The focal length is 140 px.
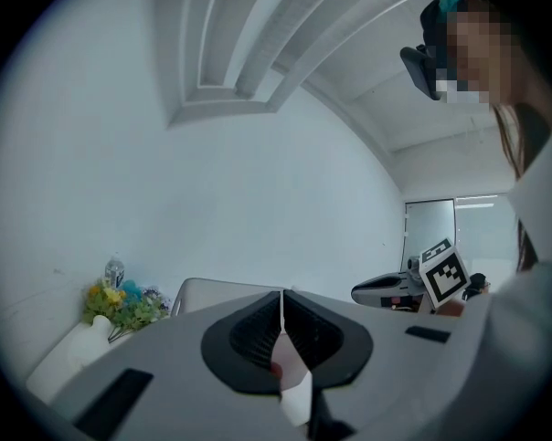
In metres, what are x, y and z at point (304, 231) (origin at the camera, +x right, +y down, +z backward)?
(0.184, 0.071, -0.872)

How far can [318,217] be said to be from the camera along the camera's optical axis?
0.93 metres

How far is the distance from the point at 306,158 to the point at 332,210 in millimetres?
429

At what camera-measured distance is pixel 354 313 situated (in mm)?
64

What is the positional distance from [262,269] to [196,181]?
1.863ft

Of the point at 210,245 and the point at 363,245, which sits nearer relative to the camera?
the point at 210,245

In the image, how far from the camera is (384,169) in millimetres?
1593

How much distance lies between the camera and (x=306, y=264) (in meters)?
0.88

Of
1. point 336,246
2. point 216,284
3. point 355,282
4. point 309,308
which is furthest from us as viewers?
point 355,282

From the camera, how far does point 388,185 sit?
5.358ft

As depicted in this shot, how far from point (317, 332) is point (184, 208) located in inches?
26.60

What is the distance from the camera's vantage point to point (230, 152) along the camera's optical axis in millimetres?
662

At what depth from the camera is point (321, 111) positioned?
1.01 metres

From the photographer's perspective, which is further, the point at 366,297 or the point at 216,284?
the point at 216,284

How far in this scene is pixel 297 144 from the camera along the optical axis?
0.86 meters

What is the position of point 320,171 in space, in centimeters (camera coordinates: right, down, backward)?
(32.6, -36.4, -95.6)

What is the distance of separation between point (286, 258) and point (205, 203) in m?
0.54

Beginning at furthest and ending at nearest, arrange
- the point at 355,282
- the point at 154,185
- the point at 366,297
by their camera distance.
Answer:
the point at 355,282
the point at 154,185
the point at 366,297

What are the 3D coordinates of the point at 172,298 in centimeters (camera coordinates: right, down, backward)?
(-48.7, 36.7, -51.4)

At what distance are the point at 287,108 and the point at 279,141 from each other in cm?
32.7

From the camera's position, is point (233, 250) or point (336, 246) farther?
point (336, 246)

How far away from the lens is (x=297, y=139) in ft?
2.84

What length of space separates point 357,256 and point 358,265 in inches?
3.90
